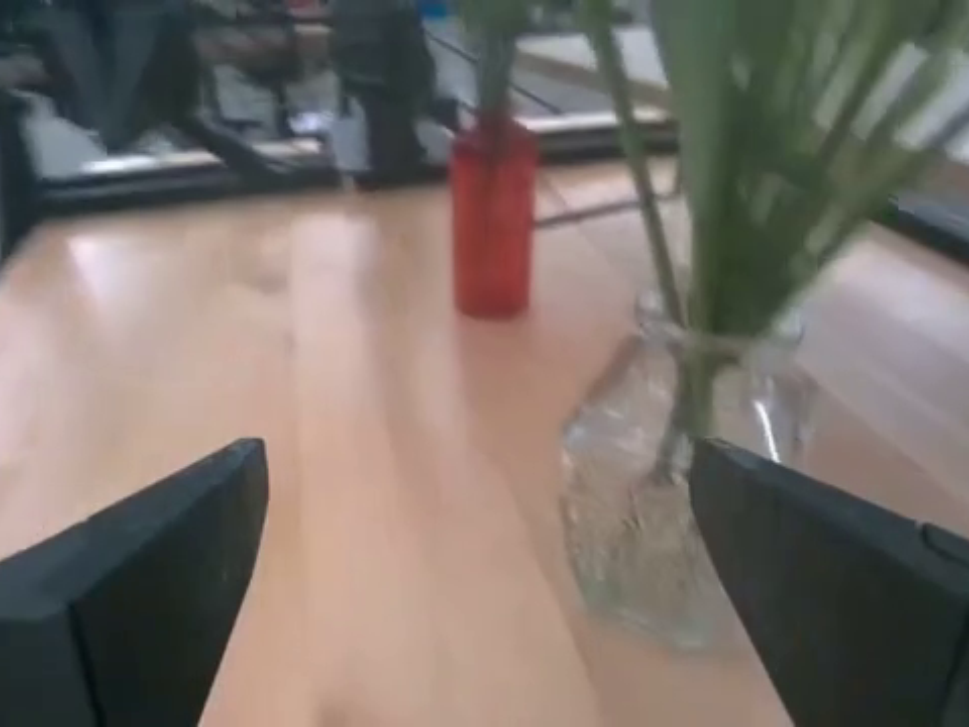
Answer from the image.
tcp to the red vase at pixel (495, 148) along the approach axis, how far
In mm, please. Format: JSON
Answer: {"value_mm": 306}
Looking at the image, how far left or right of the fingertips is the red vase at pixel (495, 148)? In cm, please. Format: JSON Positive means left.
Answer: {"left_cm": -2.8}
